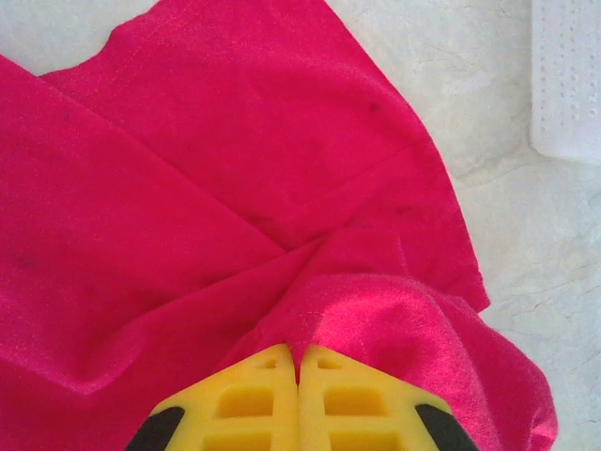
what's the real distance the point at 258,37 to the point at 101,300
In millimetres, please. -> About 173 millimetres
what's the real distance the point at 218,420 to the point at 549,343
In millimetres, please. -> About 382 millimetres
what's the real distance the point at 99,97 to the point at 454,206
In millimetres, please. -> About 247 millimetres
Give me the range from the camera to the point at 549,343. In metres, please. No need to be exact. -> About 0.34 metres
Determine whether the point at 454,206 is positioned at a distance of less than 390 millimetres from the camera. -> Yes
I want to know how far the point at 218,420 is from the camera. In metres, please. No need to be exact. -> About 0.06 metres
